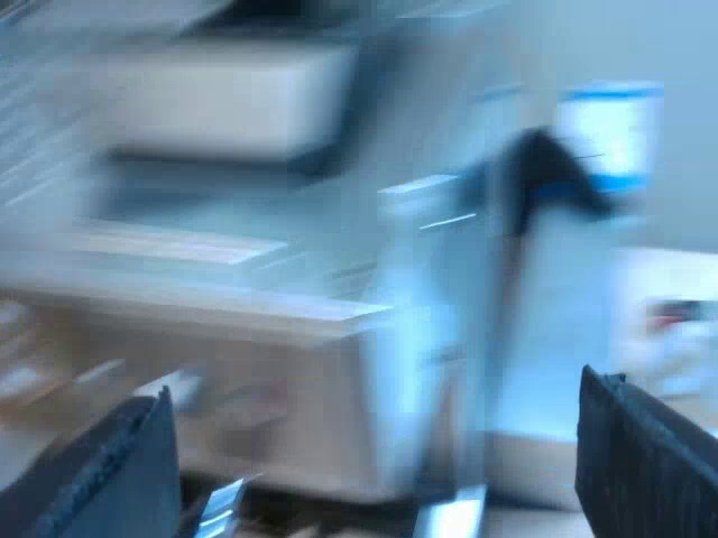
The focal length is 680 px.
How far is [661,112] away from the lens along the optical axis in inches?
29.64

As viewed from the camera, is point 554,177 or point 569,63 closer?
point 554,177

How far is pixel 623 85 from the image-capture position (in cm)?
75.0

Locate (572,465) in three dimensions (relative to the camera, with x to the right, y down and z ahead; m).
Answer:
(0.135, 0.122, 0.457)

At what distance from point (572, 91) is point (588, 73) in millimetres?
24

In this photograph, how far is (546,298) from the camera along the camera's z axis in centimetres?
53.1

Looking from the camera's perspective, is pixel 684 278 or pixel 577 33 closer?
pixel 684 278

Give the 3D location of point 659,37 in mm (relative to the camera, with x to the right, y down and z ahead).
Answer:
(305, -257, 726)

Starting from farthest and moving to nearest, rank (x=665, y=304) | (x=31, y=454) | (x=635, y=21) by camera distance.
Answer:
(x=635, y=21) > (x=665, y=304) > (x=31, y=454)

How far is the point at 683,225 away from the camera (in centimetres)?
78.9

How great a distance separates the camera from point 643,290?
24.65 inches

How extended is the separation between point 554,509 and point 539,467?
0.149 ft

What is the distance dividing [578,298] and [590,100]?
0.323 m

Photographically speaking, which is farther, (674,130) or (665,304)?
(674,130)

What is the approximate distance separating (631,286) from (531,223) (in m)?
0.118

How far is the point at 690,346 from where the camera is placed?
57.6 cm

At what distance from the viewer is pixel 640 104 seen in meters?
0.732

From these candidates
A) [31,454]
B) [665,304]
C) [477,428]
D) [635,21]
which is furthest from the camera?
[635,21]

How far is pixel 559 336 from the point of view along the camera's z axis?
19.72 inches

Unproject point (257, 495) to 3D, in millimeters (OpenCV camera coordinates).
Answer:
(-76, 147, 471)

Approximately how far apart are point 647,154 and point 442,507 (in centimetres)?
50.2

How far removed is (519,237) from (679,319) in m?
0.156

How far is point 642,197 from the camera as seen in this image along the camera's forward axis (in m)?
0.789
